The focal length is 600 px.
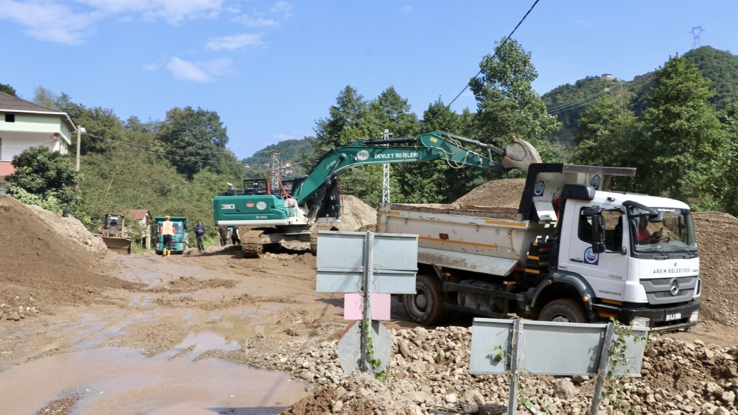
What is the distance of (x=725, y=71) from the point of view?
66.8m

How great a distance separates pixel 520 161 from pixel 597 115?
2065cm

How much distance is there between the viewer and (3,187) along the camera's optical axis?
37938 mm

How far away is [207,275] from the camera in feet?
57.6

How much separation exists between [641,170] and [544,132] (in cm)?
1172

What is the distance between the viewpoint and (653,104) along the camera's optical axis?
21.7m

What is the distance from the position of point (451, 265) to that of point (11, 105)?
1560 inches

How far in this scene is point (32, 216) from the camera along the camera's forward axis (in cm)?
1819

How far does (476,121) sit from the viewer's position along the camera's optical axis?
3177cm

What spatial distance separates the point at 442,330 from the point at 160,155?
58080 mm

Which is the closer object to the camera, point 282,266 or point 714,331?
point 714,331

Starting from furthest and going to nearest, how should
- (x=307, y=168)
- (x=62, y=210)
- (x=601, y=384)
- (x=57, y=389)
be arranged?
(x=307, y=168) → (x=62, y=210) → (x=57, y=389) → (x=601, y=384)

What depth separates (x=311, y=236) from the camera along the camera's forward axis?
20.9m

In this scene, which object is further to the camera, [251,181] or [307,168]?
[307,168]

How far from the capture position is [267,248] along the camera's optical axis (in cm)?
2145

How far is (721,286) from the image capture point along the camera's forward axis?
38.6 ft

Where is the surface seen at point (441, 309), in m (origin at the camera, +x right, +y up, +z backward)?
(1.29, -1.83, -10.70)

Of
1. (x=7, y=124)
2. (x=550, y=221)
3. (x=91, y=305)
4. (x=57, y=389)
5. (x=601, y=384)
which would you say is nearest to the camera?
(x=601, y=384)

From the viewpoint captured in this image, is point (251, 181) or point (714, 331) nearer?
point (714, 331)

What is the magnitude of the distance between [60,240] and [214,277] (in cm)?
474

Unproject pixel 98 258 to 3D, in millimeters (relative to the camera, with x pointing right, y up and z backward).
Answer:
(-8764, -1652, -19406)

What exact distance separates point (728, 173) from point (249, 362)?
16.1 m

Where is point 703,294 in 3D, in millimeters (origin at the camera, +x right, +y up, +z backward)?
(6562, -1716, -11773)
